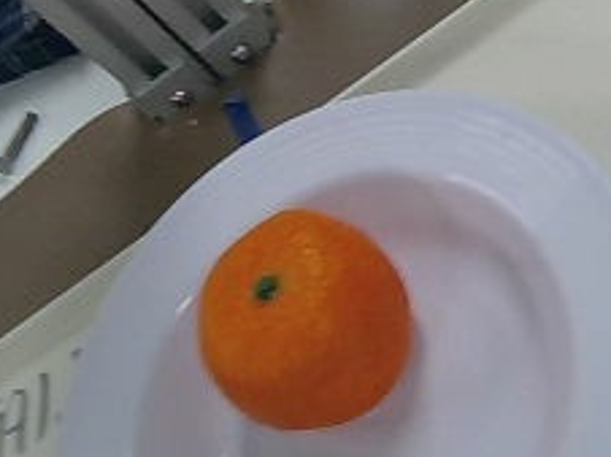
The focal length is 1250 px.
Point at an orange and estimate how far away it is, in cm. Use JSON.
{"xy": [304, 306], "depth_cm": 39.1}
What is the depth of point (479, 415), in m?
0.412
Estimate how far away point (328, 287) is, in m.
0.393
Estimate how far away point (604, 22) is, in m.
0.464
